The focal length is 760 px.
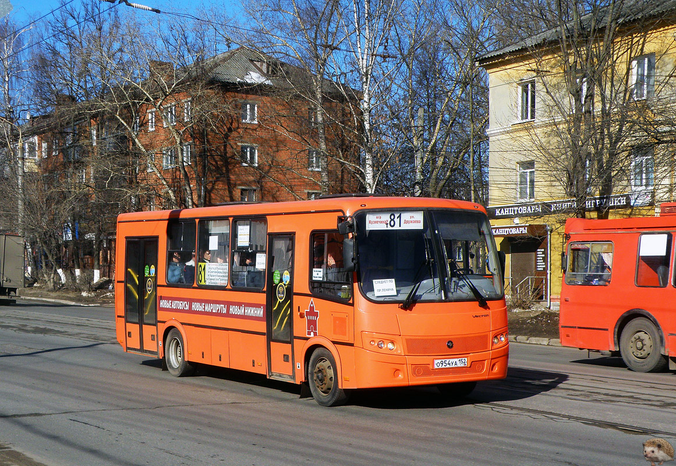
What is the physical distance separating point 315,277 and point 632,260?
23.3ft

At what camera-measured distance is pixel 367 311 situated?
864cm

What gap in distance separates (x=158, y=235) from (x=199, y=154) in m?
30.9

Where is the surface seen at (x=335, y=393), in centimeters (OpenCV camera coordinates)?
(-3, 190, 901)

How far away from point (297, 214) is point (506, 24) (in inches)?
814

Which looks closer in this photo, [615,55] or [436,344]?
[436,344]

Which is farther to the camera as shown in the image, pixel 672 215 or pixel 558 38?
pixel 558 38

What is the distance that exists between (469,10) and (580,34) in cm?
994

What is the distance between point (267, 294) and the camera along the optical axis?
1027cm

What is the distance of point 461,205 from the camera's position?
9602mm

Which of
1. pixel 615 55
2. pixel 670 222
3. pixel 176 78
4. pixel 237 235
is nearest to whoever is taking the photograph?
pixel 237 235

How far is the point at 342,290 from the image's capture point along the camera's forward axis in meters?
8.95

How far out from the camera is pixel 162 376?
12258mm

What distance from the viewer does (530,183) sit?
2753 cm

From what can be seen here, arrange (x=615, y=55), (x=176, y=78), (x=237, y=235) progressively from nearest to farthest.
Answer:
(x=237, y=235), (x=615, y=55), (x=176, y=78)

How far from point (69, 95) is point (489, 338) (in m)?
37.4

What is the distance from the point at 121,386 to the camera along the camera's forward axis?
11.0 m

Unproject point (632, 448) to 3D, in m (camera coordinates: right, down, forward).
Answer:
(2.63, 1.92, 6.79)

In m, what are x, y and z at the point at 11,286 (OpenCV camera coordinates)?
(-14.97, 2.44, 34.88)

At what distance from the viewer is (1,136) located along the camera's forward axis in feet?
154

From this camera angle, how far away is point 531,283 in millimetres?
28719

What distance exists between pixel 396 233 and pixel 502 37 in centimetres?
2427

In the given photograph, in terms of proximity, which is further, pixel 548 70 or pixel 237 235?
pixel 548 70
